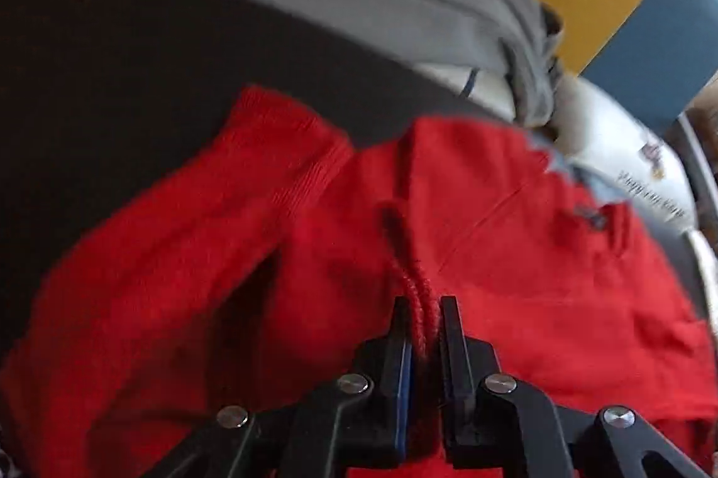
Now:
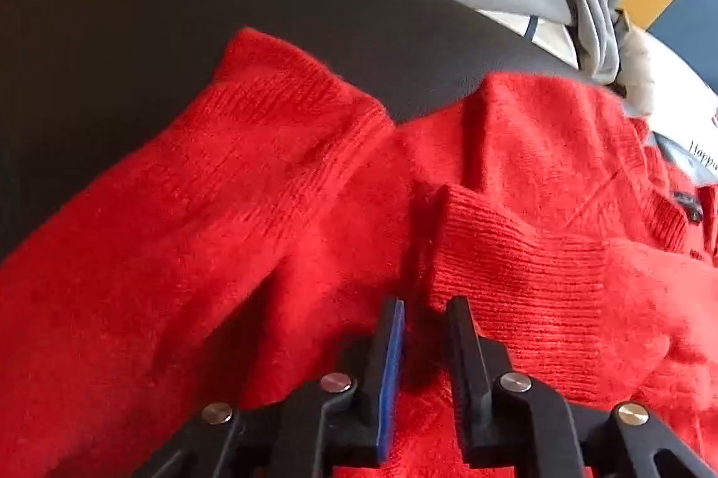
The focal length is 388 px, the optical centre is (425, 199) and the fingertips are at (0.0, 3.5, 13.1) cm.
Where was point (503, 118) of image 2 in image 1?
[426, 151]
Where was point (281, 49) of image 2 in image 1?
[279, 99]
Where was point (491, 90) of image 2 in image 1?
[418, 130]
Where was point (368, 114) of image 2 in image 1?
[338, 142]
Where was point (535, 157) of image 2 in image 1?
[449, 181]
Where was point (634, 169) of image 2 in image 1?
[535, 188]
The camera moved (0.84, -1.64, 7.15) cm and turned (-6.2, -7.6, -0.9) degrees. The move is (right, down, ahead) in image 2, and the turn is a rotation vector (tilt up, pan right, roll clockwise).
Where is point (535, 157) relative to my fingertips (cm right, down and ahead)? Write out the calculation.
Match in image 1: (449, 181)
Lens distortion: too large to triangulate
Estimated depth ≈ 17.7 cm
Right of the camera ≈ 5.2 cm
Down from the camera ≈ -2.0 cm
Offset = (right, down, depth) − fingertips = (5.2, -2.0, 17.7) − (0.0, 3.5, 13.1) = (5.2, -5.5, 4.6) cm
If I closed now, would that point be between the fingertips? no
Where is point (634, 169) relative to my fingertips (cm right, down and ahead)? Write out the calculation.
Match in image 1: (535, 188)
Lens distortion: too large to triangulate
Estimated depth ≈ 20.7 cm
Right of the camera ≈ 12.4 cm
Down from the camera ≈ -1.8 cm
Offset = (right, down, depth) − fingertips = (12.4, -1.8, 20.7) − (0.0, 3.5, 13.1) = (12.4, -5.3, 7.6) cm
If I closed now, would that point be between the fingertips? no
